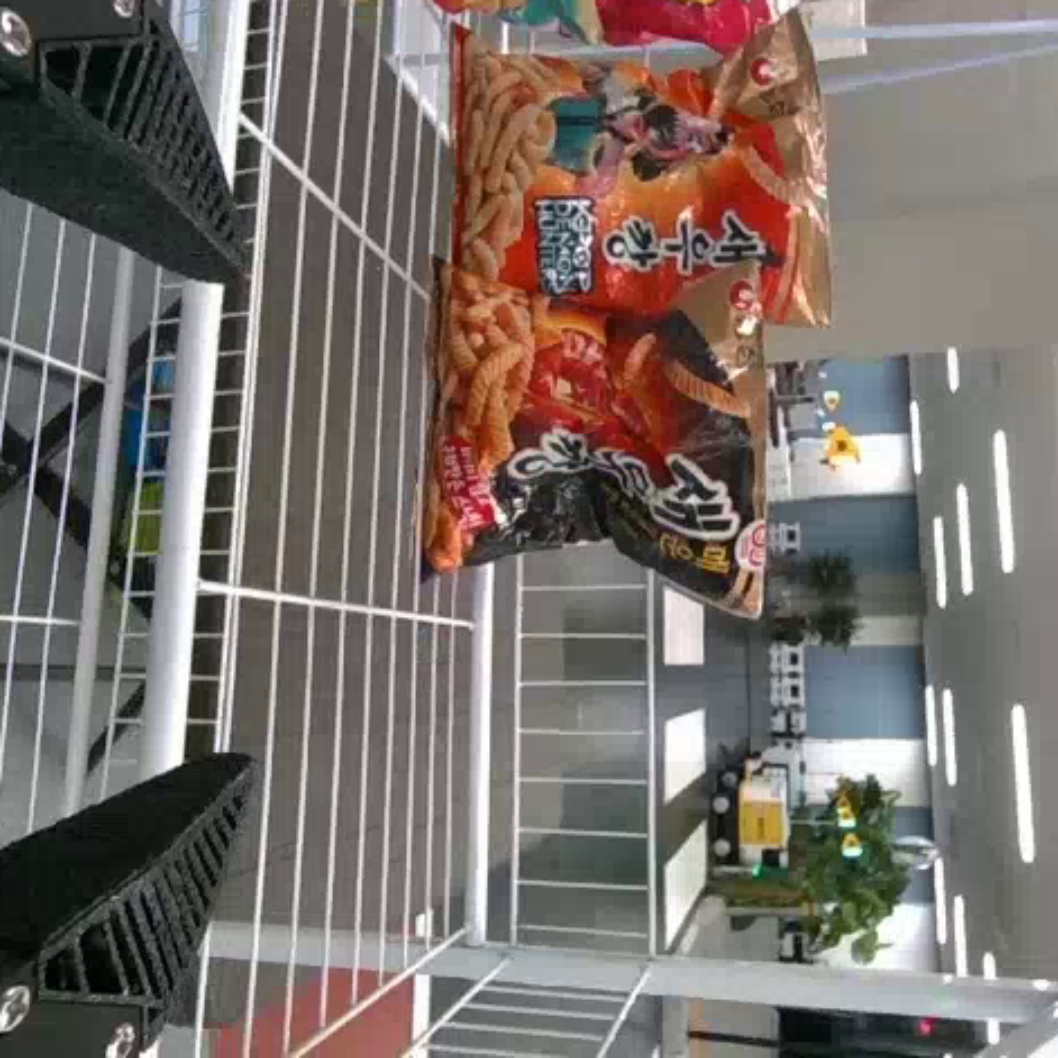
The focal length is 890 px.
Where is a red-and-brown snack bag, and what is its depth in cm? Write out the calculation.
Position in the image: (612, 183)
Opposite edges: (460, 174), (826, 169)
Size in the image = sqrt((826 - 460)^2 + (174 - 169)^2) = 366 px
Actual size: about 19.6 cm
Depth = focal length * actual size / size in the image = 890 * 19.6 / 366 = 47.7 cm
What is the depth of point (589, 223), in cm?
47.4
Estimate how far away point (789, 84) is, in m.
0.473
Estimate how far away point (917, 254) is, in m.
1.691
